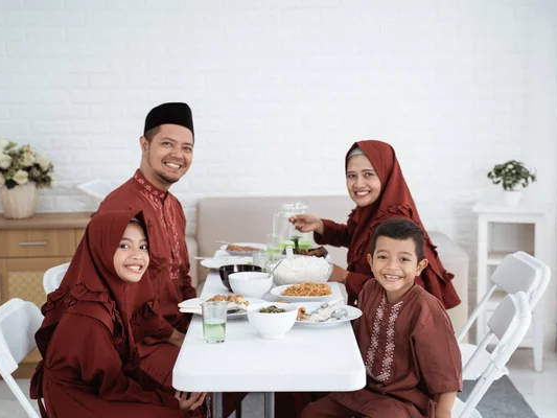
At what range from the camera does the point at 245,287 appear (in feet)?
8.32

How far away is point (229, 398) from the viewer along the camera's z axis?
2.87 m

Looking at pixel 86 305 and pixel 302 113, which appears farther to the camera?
pixel 302 113

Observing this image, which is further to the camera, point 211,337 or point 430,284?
point 430,284

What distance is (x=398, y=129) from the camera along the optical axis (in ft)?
15.1

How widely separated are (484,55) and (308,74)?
1034 mm

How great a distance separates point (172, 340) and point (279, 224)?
114 centimetres

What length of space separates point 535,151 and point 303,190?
139 cm

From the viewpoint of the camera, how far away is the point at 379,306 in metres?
2.43

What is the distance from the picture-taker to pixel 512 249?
464 cm

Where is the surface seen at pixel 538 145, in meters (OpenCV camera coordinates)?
(1.54, -0.37, 4.59)

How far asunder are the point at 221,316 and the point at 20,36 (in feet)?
10.1

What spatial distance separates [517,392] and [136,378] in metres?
2.20

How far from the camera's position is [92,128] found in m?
4.58

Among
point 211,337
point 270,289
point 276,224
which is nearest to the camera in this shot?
point 211,337

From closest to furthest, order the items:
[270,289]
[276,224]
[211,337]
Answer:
1. [211,337]
2. [270,289]
3. [276,224]

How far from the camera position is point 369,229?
298 centimetres

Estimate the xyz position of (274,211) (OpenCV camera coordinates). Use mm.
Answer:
(-24, 15, 4520)

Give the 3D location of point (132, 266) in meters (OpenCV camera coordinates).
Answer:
(-0.44, 0.17, 2.35)

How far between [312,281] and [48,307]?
0.90 m

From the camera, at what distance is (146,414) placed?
2.24 metres

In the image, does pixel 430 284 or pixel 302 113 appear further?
pixel 302 113

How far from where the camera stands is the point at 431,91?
15.0ft
